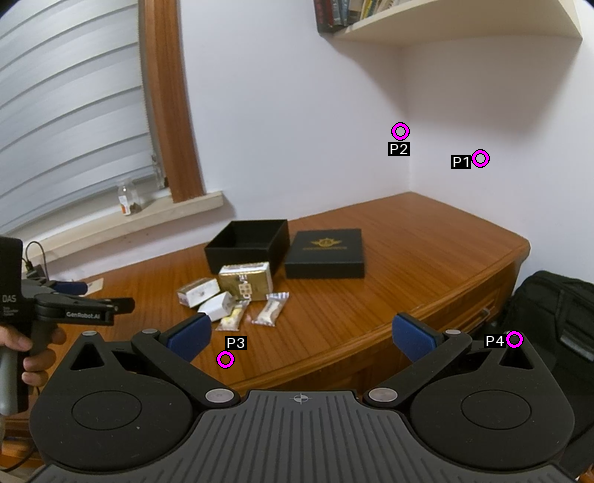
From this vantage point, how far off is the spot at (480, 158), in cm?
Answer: 54.3 centimetres.
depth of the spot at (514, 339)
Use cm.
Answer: 6.7 centimetres.
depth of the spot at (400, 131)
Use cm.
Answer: 72.7 centimetres.
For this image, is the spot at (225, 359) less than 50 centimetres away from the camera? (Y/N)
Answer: Y.
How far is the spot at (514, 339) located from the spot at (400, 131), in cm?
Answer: 78.6 centimetres.
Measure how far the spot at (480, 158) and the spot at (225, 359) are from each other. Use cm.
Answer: 66.8 centimetres.
